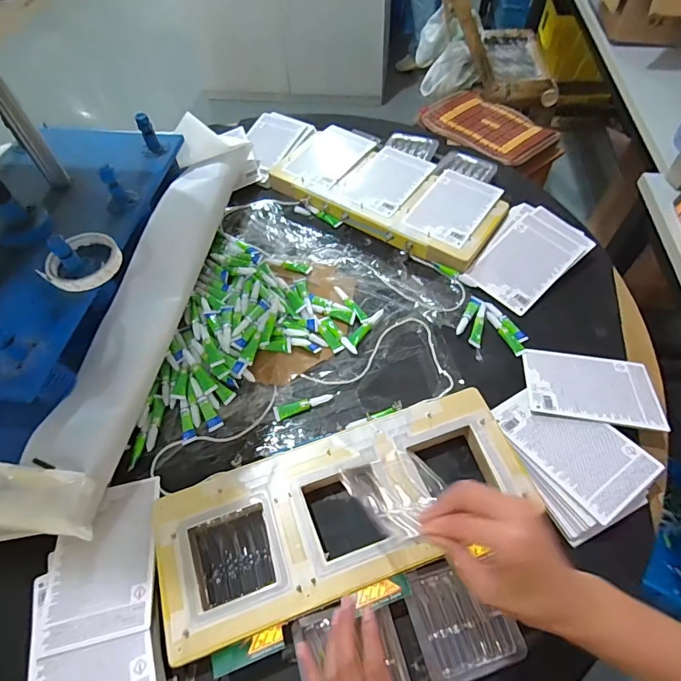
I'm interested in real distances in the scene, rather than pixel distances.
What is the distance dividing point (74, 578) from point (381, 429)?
15.00 inches

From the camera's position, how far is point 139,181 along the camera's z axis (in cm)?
66.4

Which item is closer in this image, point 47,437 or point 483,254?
point 47,437

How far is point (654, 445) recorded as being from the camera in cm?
56.5

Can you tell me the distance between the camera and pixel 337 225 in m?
0.80

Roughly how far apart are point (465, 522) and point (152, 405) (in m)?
0.45

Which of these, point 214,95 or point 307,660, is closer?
point 307,660

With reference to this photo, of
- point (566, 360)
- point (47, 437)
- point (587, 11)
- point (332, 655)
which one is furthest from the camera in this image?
point (587, 11)

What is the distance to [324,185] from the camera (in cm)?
80.6

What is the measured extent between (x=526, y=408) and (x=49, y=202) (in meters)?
0.75

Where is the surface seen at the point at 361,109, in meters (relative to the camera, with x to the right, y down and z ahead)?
(0.121, -1.321, 2.468)

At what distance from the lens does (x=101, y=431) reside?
521mm

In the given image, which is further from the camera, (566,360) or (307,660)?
(566,360)

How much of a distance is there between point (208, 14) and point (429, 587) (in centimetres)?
263.9

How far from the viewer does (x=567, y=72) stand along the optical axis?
2.10 m

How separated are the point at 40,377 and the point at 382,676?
464 millimetres

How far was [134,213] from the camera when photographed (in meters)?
0.63

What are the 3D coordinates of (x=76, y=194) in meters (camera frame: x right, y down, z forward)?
(-0.399, -0.222, 0.655)

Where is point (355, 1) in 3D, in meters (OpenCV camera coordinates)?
(0.071, -1.589, 2.028)

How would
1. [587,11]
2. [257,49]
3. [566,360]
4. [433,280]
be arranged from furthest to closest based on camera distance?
[257,49], [587,11], [433,280], [566,360]

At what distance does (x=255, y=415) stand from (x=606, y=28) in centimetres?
137.0

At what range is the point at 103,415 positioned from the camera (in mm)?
530

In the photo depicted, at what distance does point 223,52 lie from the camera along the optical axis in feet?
7.55
